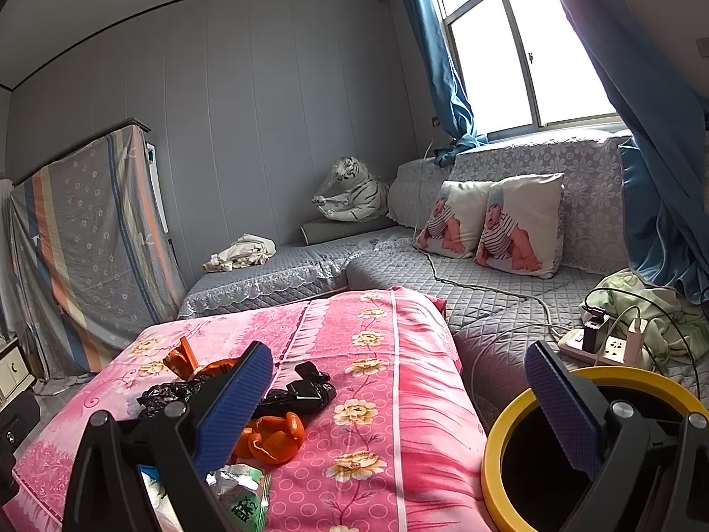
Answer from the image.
- Determine whether the toy tiger is narrower than 20cm. Return a boolean.
- false
- Who's closer to the camera, the toy tiger or the pink flowered quilt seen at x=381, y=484? Use a full sentence.
- Between the pink flowered quilt and the toy tiger, the nearer to the camera turns out to be the pink flowered quilt.
- For this image, determine the depth of the power strip. Use a full sentence.
- The camera sees the power strip at a depth of 45.0cm.
